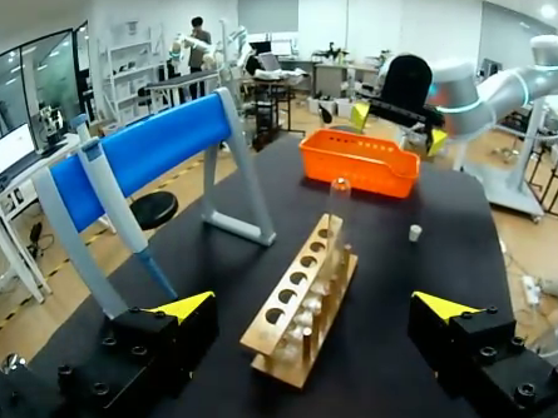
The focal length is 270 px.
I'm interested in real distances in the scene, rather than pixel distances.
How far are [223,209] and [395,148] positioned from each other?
468 millimetres

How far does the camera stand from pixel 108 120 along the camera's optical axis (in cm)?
378.2

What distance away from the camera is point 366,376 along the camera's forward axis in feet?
0.905

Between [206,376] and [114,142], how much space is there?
11.78 inches

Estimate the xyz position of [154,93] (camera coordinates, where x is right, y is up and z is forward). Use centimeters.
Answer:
(-168.5, 149.3, 301.5)

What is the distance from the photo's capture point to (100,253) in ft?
5.142

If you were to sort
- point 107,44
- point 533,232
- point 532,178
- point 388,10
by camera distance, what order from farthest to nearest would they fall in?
1. point 388,10
2. point 107,44
3. point 532,178
4. point 533,232

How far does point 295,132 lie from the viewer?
3.079 meters

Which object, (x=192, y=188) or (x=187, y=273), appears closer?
(x=187, y=273)

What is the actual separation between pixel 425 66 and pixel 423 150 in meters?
2.204

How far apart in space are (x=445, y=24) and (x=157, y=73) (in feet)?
17.673

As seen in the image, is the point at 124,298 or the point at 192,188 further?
the point at 192,188

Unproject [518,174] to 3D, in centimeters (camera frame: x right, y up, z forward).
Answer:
(215.0, 29.8, 167.5)

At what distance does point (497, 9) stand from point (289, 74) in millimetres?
4499

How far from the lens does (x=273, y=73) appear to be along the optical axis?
219.0cm

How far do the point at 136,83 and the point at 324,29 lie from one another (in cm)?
374.4

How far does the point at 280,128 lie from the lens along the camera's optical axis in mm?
3131

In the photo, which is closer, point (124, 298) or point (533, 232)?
point (124, 298)

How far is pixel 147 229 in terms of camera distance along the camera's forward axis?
1.213 metres

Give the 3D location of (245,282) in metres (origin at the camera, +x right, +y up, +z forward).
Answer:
(-0.056, -0.118, 0.419)

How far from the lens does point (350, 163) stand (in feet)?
1.935

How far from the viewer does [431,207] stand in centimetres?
55.5

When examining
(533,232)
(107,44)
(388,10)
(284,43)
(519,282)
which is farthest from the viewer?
(284,43)
